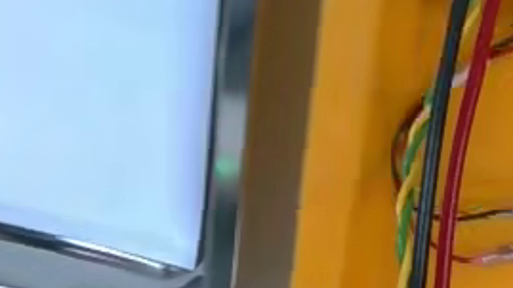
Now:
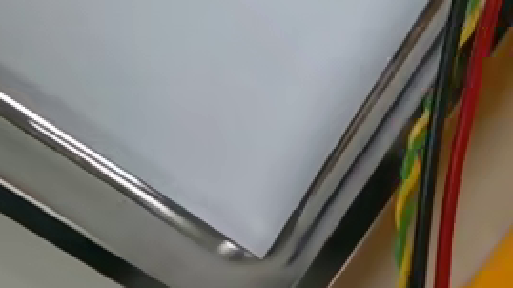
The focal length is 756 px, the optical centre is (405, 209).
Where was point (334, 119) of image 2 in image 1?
[195, 124]
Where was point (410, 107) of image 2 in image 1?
[223, 83]
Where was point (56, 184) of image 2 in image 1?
[5, 265]
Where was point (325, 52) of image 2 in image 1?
[162, 71]
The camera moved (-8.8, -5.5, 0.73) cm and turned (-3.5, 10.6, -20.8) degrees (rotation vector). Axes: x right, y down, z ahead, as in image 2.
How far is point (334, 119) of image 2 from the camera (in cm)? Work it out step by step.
Match in image 1: (195, 124)
Lens distortion: small
With the camera's turn undone = (195, 124) rotated by (3.5, -10.6, 20.8) degrees = (92, -31)
Disparity in x = 92 - 334 = -242 px
Pixels from centre = 92 - 405 = -313 px
Depth = (focal length * move right - pixels from centre * move ahead) / disparity = (756 * (-8.8) - (-313) * 0.73) / (-242) = (-6652.8 - (-228.49)) / (-242) = -6424.31 / (-242) = 26.5 cm
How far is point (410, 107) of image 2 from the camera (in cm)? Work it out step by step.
Match in image 1: (223, 83)
Lens distortion: small
With the camera's turn undone = (223, 83) rotated by (3.5, -10.6, 20.8) degrees = (137, -60)
Disparity in x = 137 - 410 = -273 px
Pixels from centre = 137 - 405 = -268 px
Depth = (focal length * move right - pixels from centre * move ahead) / disparity = (756 * (-8.8) - (-268) * 0.73) / (-273) = (-6652.8 - (-195.64)) / (-273) = -6457.16 / (-273) = 23.7 cm
